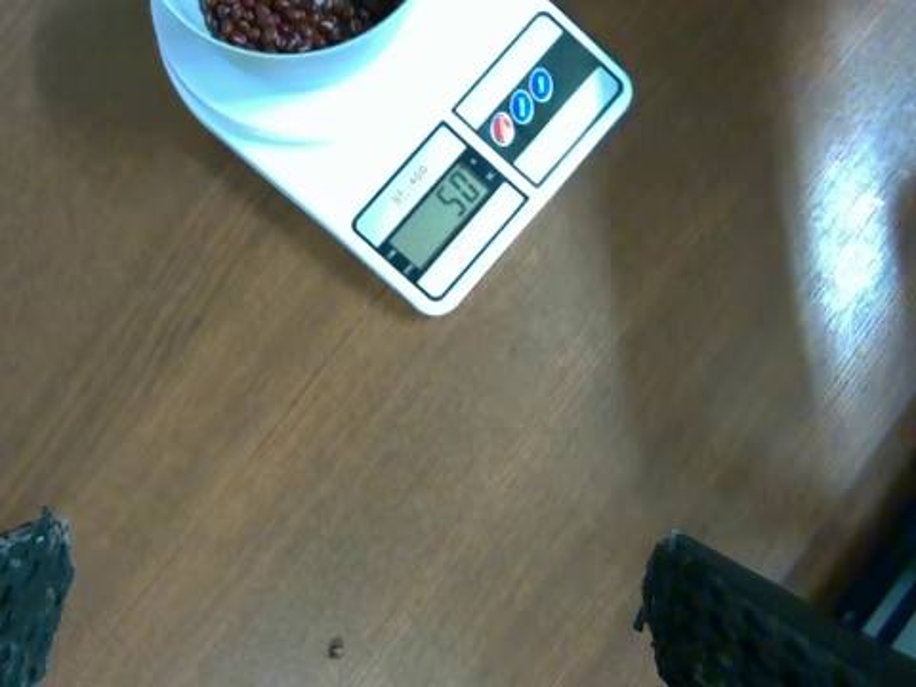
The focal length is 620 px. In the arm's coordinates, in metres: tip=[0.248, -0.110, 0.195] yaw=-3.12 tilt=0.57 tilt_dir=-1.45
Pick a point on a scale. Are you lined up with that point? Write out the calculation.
Scale: at (424, 151)
Going straight down, the gripper lands at: (390, 463)
Error right in the image ≈ 0.015 m
Error up in the image ≈ 0.147 m
Image right, in the arm's axes = (cos(yaw), sin(yaw)) = (cos(-3.12), sin(-3.12)) = (-1.000, -0.022)
Image up, in the arm's axes = (-sin(yaw), cos(yaw)) = (0.022, -1.000)
Move = error right × image right + error up × image up = 0.015 × (-1.000, -0.022) + 0.147 × (0.022, -1.000) = (-0.012, -0.147) m
Target = tip + move = (0.248, -0.110) + (-0.012, -0.147) = (0.236, -0.257) m
Distance to move = √((-0.012)² + (-0.147)²) = 0.147 m
Lined up (within 0.02 m)? 0.147 ≥ 0.02, so no
